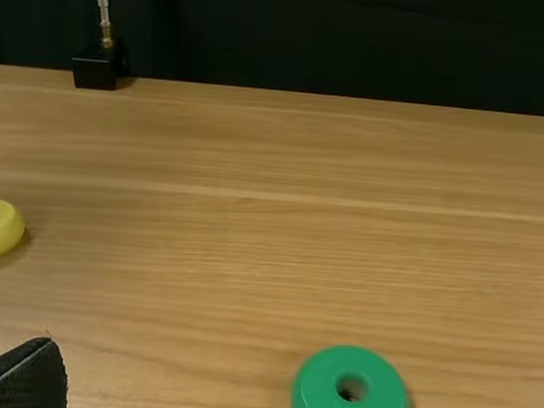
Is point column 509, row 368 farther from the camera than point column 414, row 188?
Nope
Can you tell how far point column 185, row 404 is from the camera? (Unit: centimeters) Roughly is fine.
The depth is 26 cm.
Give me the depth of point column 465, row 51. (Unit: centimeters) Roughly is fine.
I'd estimate 64 cm.
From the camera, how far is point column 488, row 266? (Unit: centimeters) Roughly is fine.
Point column 488, row 266 sits about 36 cm away.
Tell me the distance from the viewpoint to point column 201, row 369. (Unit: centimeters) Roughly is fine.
Estimated at 28 cm.
